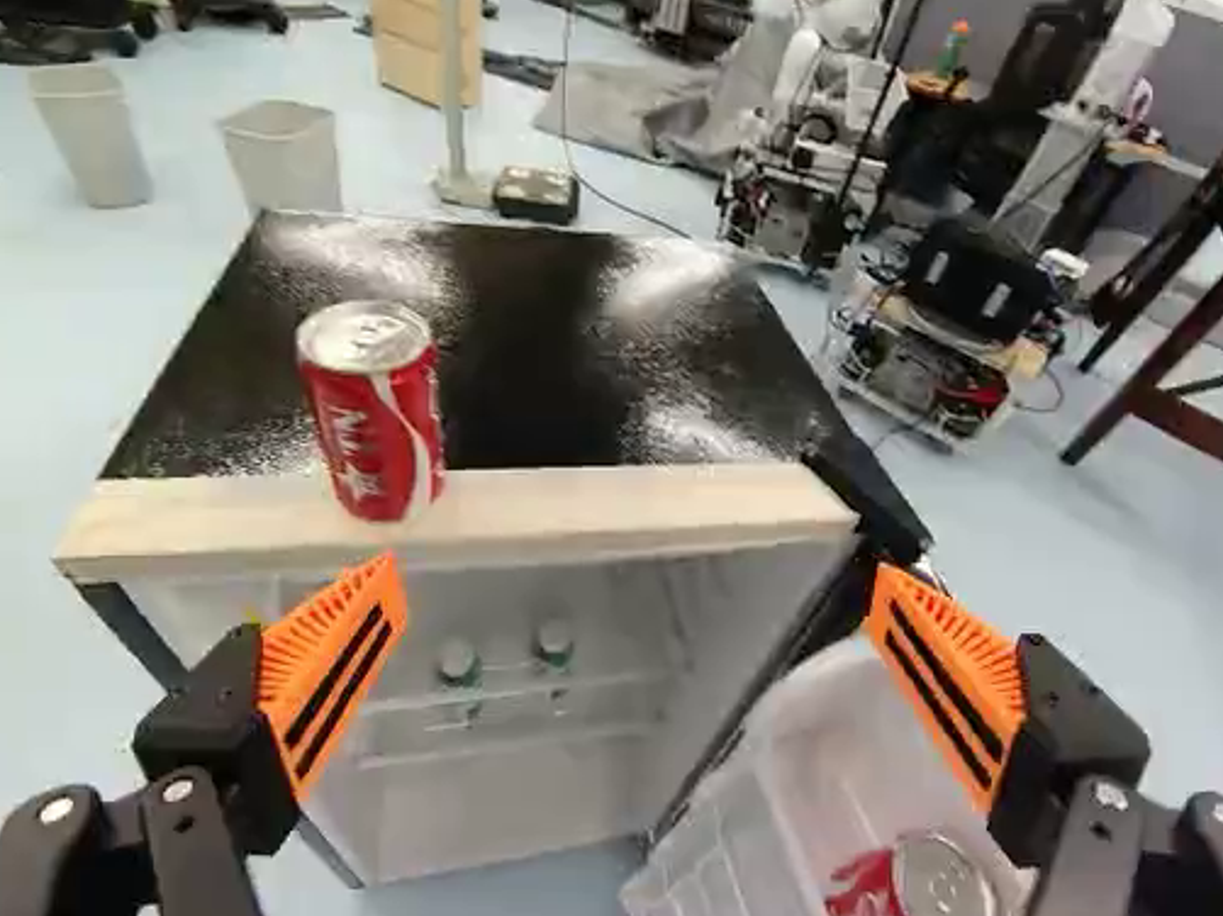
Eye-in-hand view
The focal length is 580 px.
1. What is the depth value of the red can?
27.0 cm
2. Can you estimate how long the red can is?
11.4 cm
